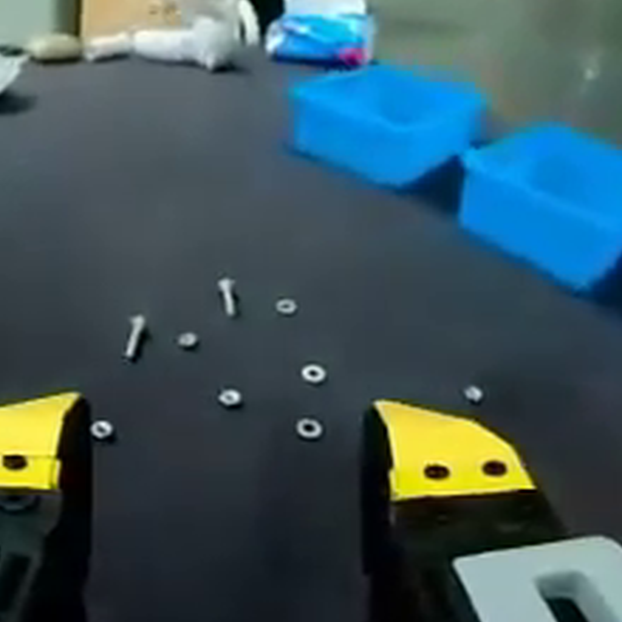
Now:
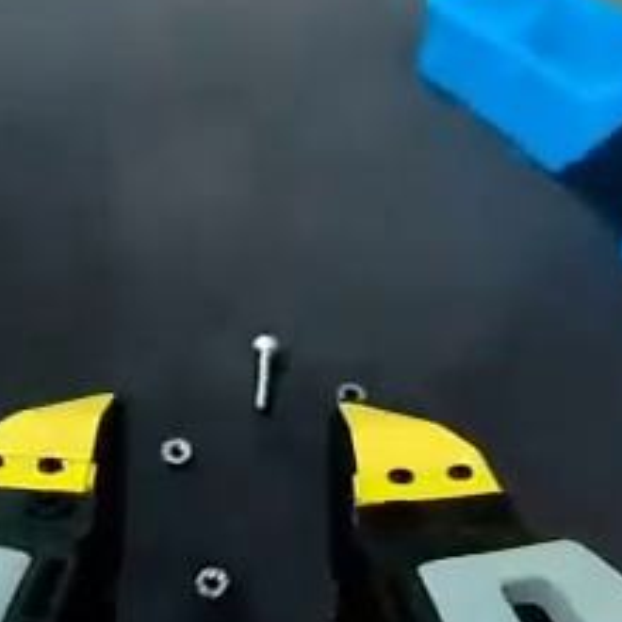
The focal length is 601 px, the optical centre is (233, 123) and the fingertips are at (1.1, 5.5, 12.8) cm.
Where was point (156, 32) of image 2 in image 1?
[99, 143]
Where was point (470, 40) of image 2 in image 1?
[329, 115]
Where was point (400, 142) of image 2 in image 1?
[289, 199]
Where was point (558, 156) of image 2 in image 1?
[402, 177]
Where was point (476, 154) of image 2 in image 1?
[346, 194]
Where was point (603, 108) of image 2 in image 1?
[430, 137]
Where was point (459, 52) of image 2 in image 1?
[322, 125]
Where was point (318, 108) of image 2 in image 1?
[225, 176]
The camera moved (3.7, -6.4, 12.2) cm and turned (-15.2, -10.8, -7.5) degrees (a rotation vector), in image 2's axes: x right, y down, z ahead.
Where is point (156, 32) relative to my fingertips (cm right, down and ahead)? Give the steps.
Same point in image 1: (99, 143)
Lens distortion: small
With the camera's turn undone = (99, 143) rotated by (15.2, 10.8, 7.5) degrees = (222, -28)
Shift in x = 222 − 156 = 66 px
Pixels from centre = 222 − 233 = -11 px
Depth = (focal length × move right − pixels from centre × move ahead) ÷ shift = (601 × 3.7 − (-11) × 12.2) ÷ 66 = (2223.7 − (-134.2)) ÷ 66 = 2357.9 ÷ 66 = 35.7 cm
Right of the camera = (x − centre x) × depth ÷ focal length = (156 − 233) × 35.7 ÷ 601 = -4.6 cm
Down from the camera = (y − centre y) × depth ÷ focal length = (32 − 123) × 35.7 ÷ 601 = -5.4 cm
From the fingertips = (right, down, depth) − fingertips = (-4.6, -5.4, 35.7) − (1.1, 5.5, 12.8) = (-5.7, -10.9, 22.9) cm
Between the fingers? no
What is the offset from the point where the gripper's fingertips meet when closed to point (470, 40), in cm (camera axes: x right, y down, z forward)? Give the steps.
Same point in image 1: (329, 115)
Lens distortion: too large to triangulate
Depth ≈ 30.4 cm
Right of the camera ≈ 12.8 cm
Down from the camera ≈ -4.4 cm
From the fingertips = (right, down, depth) − fingertips = (12.8, -4.4, 30.4) − (1.1, 5.5, 12.8) = (11.7, -9.9, 17.6) cm
Between the fingers? no
